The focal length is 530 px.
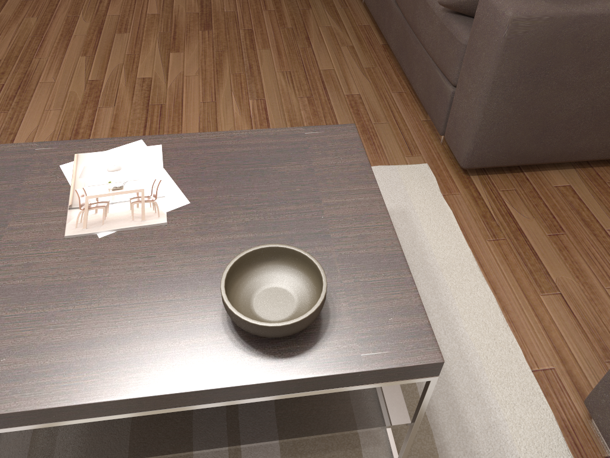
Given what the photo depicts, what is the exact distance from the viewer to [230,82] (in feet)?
9.57

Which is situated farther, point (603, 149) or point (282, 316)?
point (603, 149)

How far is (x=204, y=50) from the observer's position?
318cm

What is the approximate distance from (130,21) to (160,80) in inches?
32.3

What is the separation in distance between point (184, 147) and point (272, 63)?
1.71 meters

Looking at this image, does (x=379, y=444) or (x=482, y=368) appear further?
(x=482, y=368)

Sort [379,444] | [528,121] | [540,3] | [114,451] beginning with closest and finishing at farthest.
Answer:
[114,451] → [379,444] → [540,3] → [528,121]

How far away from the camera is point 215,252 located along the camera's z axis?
4.10 feet

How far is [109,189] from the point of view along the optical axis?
54.6 inches

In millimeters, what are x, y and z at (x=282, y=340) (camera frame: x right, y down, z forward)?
(-47, 227, 1081)

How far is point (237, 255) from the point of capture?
114cm

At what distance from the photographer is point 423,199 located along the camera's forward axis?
88.4 inches

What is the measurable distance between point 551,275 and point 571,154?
0.67 metres

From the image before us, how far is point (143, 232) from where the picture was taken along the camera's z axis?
1.29m

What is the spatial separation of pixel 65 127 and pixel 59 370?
6.08ft

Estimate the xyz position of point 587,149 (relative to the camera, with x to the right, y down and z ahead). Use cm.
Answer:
(124, -35, 233)

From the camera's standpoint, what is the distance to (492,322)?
5.91 feet

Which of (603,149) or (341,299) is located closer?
(341,299)

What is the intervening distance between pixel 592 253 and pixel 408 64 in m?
1.38

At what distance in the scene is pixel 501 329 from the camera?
5.85 ft

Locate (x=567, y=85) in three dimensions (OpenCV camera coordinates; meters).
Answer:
(1.03, -0.56, 2.07)

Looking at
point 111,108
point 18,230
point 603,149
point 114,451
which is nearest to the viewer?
point 114,451

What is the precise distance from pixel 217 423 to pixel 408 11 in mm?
2321
